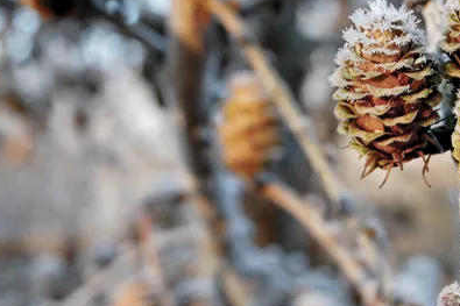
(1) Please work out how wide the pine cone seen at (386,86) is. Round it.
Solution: 2 centimeters.
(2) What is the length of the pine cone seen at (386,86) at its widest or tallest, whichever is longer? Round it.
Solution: 3 centimeters.
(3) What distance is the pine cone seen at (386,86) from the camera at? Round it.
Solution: 21 centimeters.
